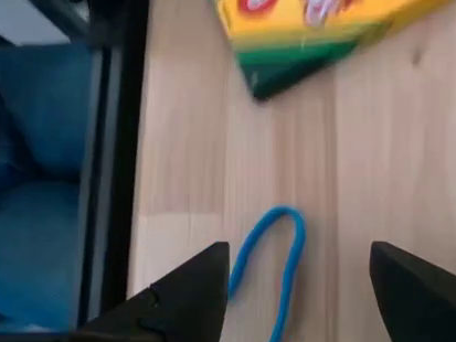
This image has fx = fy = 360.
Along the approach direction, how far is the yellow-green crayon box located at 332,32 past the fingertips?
approx. 0.051 m
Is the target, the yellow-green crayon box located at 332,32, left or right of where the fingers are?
right
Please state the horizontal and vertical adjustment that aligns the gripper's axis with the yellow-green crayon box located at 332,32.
0.013 m to the right, then 0.066 m up
